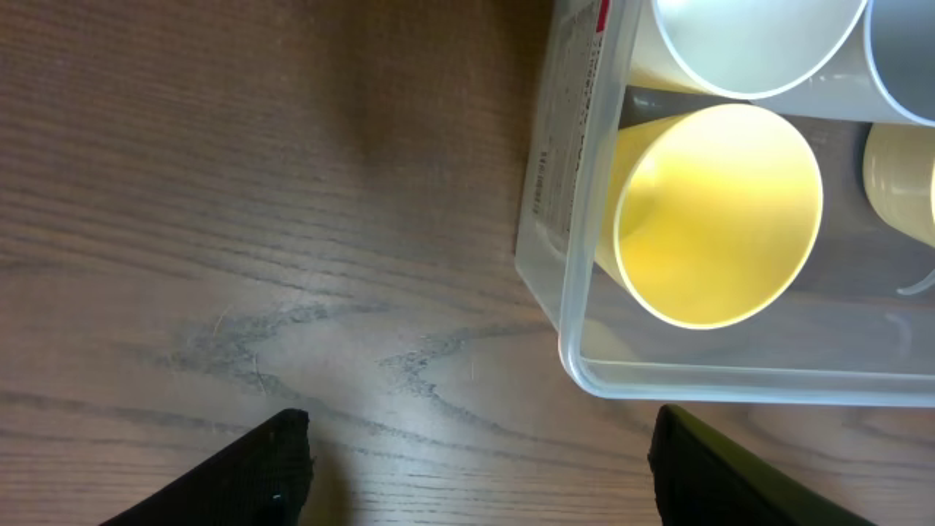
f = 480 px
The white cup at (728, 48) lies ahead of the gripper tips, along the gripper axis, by 9.3 cm.
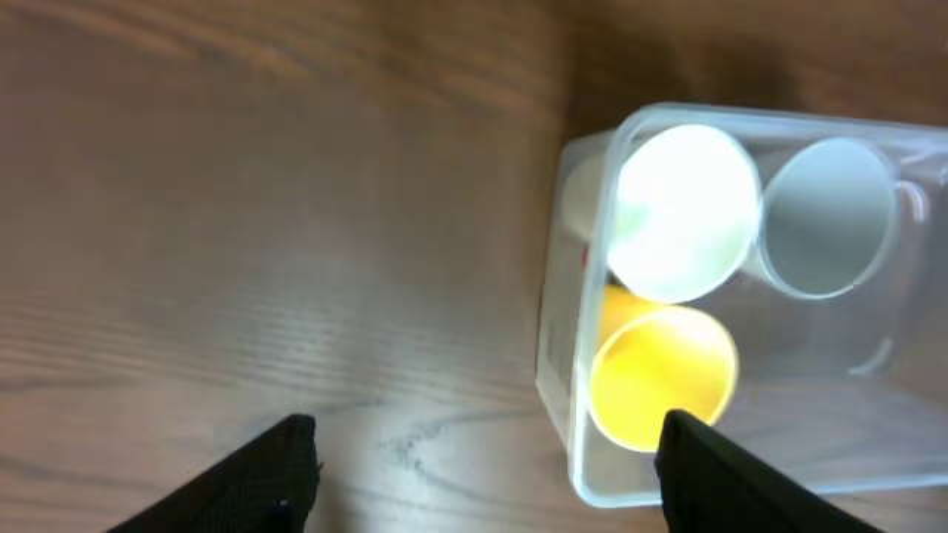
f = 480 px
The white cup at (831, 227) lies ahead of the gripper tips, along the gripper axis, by 14.5 cm.
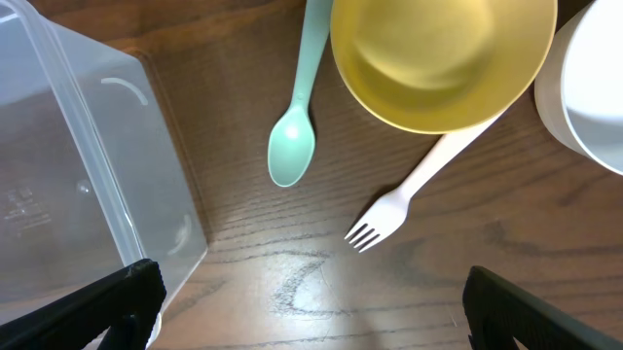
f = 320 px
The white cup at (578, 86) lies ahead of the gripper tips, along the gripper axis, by 14.5 cm.
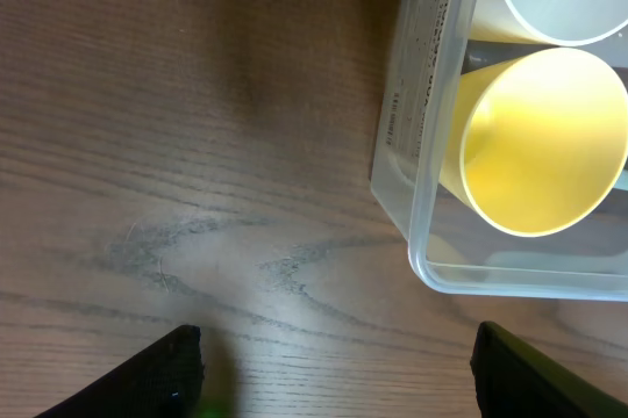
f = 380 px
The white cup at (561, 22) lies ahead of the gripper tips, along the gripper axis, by 8.6 cm.
